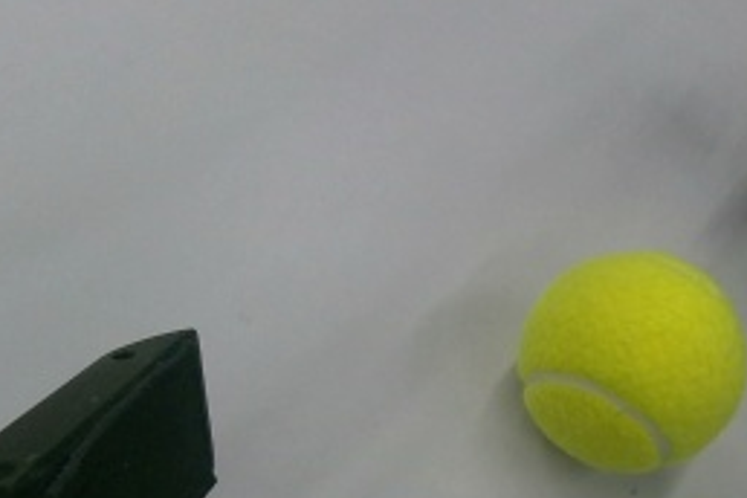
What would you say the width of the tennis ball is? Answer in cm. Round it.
6 centimeters.
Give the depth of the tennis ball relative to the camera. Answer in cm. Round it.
16 centimeters.
